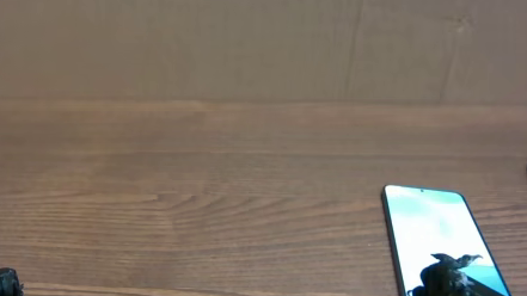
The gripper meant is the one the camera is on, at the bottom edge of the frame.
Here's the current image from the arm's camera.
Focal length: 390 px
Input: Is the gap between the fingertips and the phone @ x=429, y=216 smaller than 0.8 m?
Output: yes
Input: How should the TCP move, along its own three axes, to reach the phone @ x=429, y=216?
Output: 0.202 m to the right, 0.139 m down, 0.225 m forward
